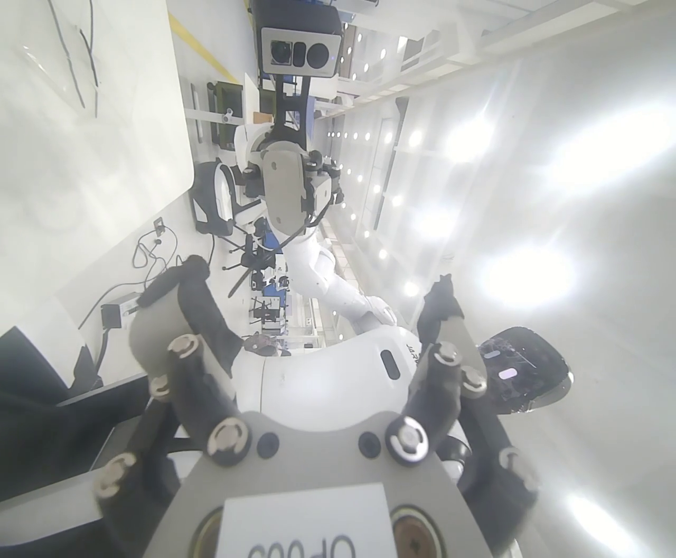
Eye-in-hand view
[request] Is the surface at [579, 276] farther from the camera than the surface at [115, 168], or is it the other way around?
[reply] the surface at [579, 276]
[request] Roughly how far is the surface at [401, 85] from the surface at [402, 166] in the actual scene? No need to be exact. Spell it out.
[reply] one hundred seventy-six centimetres
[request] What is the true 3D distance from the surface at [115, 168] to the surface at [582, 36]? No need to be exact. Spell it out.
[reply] five hundred ninety-six centimetres
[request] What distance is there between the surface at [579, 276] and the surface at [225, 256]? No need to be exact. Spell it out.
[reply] five hundred thirteen centimetres
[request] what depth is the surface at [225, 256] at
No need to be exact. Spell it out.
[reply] three hundred forty-three centimetres
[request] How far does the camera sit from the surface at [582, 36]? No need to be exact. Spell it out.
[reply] three hundred thirty-five centimetres
